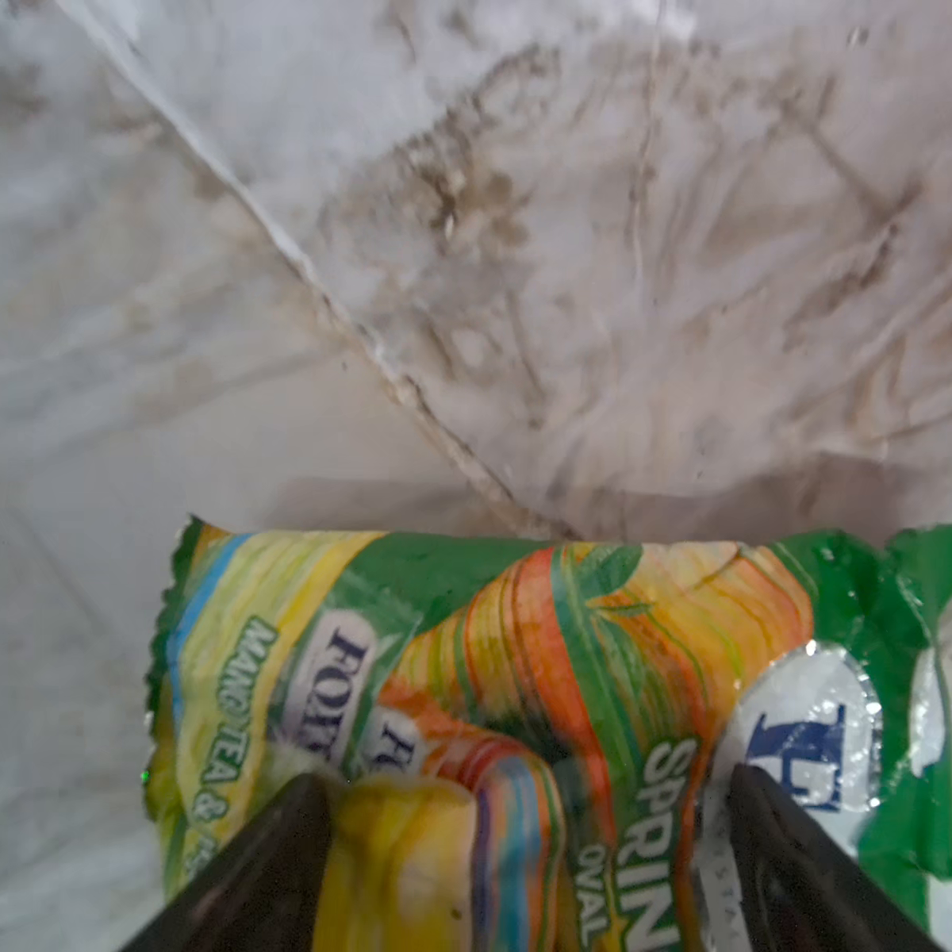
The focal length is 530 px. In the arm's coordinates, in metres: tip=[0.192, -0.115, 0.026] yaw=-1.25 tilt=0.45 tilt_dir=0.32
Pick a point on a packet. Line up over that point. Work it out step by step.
Packet: at (522, 627)
Where the gripper would land: (526, 809)
Error right in the image ≈ -0.001 m
Error up in the image ≈ 0.033 m
Image right, in the arm's axes = (cos(yaw), sin(yaw)) = (cos(-1.25), sin(-1.25)) = (0.315, -0.949)
Image up, in the arm's axes = (-sin(yaw), cos(yaw)) = (0.949, 0.315)
Move = error right × image right + error up × image up = -0.001 × (0.315, -0.949) + 0.033 × (0.949, 0.315) = (0.031, 0.011) m
Goal = tip + move = (0.192, -0.115) + (0.031, 0.011) = (0.223, -0.104) m
Distance to move = √(0.031² + 0.011²) = 0.033 m
Lined up already (within 0.02 m)? 0.033 ≥ 0.02, so no
